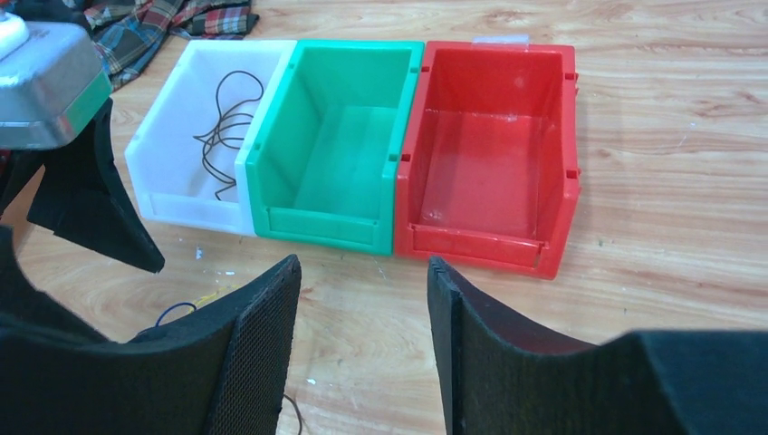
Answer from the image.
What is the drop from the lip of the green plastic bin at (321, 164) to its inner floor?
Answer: 0.08 m
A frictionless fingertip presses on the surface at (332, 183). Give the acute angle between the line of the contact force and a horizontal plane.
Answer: 89°
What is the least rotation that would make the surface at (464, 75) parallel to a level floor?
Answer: 88°
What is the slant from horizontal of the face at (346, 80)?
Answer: 90°
